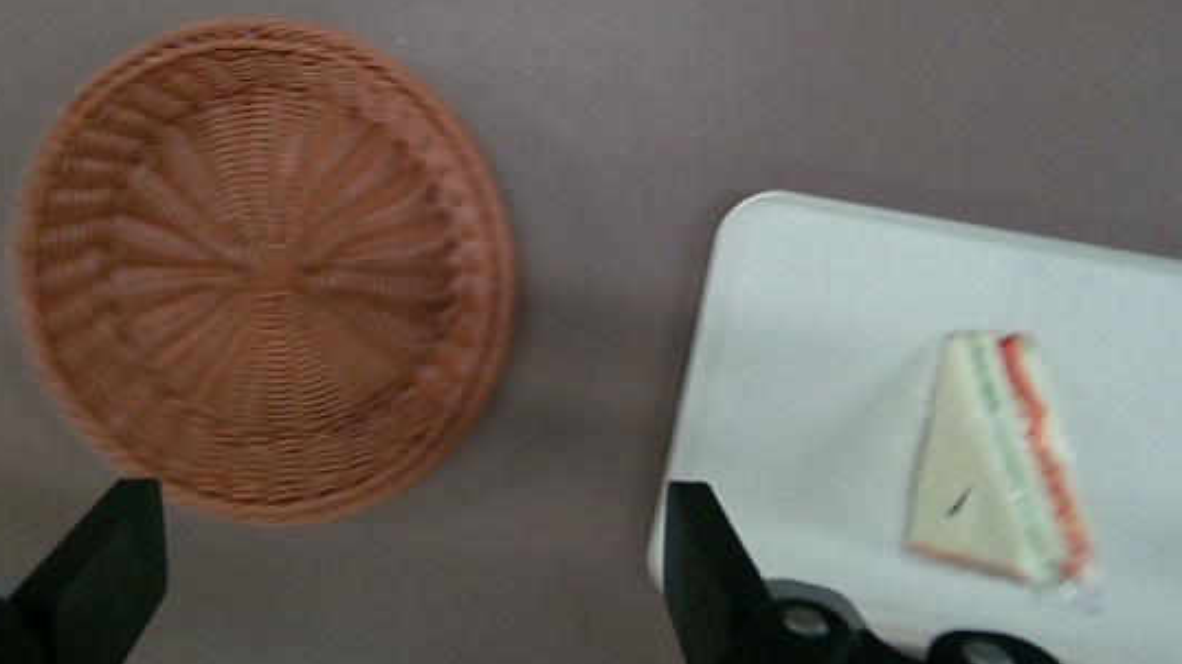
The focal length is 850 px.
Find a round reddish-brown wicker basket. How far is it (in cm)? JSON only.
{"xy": [260, 262], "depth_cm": 53.0}
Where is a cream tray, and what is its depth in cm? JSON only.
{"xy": [831, 339], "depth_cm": 52.1}
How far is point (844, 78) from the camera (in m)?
0.51
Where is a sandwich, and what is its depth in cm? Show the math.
Pixel: (1002, 460)
Opposite edges: (995, 574), (1021, 334)
Size in the image = sqrt((1021 - 995)^2 + (574 - 334)^2) = 241 px
True size: about 15.2 cm
Distance = focal length * true size / size in the image = 850 * 15.2 / 241 = 53.6 cm
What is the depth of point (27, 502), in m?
0.57
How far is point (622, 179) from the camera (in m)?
0.52
